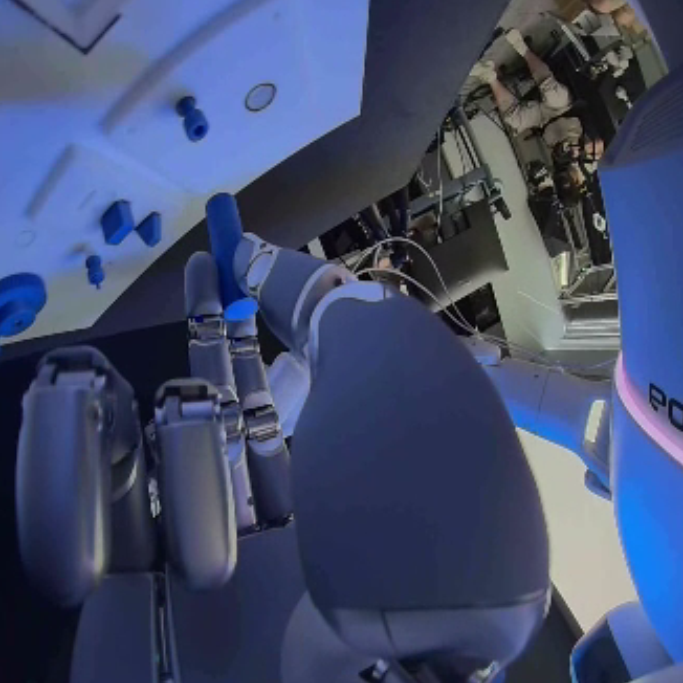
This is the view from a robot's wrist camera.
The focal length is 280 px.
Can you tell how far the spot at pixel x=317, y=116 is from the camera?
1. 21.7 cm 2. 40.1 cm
1. 21.7 cm
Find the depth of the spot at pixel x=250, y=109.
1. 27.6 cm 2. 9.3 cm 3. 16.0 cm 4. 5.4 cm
3. 16.0 cm
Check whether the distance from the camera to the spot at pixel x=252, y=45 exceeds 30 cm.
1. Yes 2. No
2. No
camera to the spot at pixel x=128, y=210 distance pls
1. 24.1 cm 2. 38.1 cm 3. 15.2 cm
3. 15.2 cm
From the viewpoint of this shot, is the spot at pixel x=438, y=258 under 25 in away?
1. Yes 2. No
2. No
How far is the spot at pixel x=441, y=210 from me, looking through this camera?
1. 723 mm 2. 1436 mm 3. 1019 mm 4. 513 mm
2. 1436 mm
